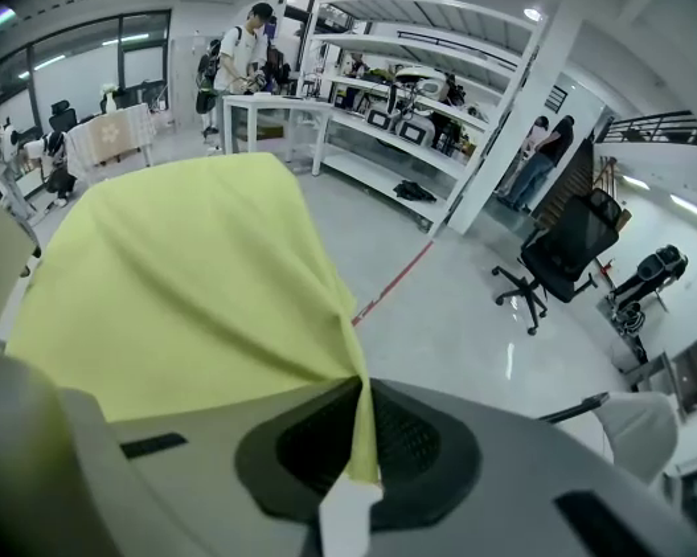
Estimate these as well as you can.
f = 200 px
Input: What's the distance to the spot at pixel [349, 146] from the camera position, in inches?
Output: Approximately 91.7 inches.
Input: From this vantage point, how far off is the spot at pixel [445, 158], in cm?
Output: 156.9 centimetres.
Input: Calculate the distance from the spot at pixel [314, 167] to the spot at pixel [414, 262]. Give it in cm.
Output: Roughly 149.3 centimetres.
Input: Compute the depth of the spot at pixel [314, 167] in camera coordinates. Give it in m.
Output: About 1.995 metres.
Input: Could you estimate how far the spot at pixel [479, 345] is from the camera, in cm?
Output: Its depth is about 104.5 centimetres.
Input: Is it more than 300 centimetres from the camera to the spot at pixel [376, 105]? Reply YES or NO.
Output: NO
